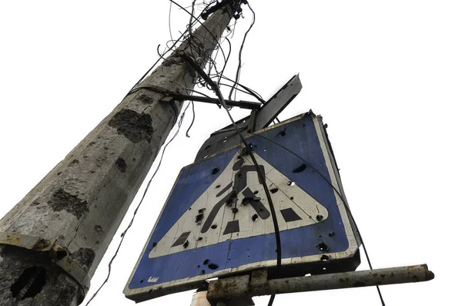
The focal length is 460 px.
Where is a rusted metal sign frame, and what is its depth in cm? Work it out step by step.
Position in the image: (292, 265)
Opposite edges: (135, 300), (339, 182)
Span in pixels = sqrt((339 - 135)^2 + (300 - 182)^2) = 236 px
Real span: about 73.0 cm
Depth = focal length * real span / span in pixels = 460 * 73.0 / 236 = 142.3 cm
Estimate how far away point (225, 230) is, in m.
1.547
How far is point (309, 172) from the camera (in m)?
1.603
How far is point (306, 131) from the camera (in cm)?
179.3
